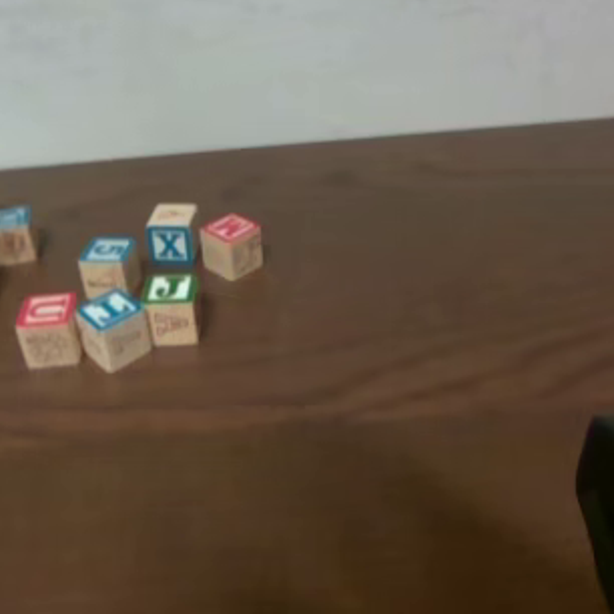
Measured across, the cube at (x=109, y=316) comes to 3.7 cm.
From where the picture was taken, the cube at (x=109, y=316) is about 35.9 cm away.
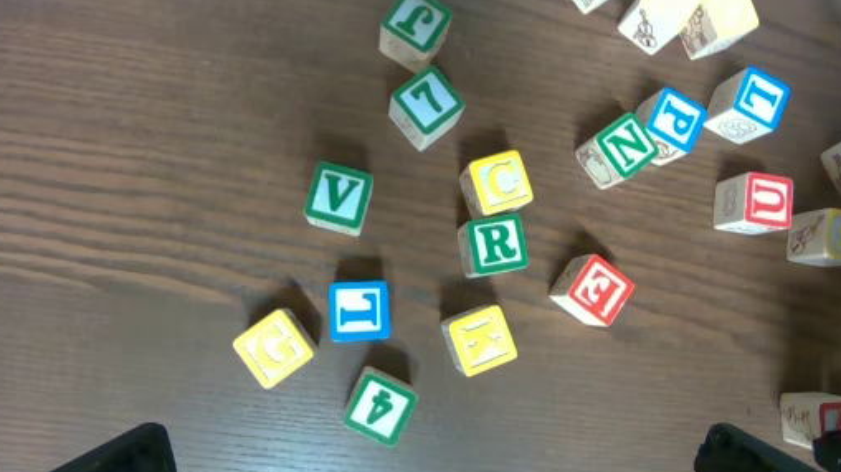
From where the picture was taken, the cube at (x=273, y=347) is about 27.1 cm away.
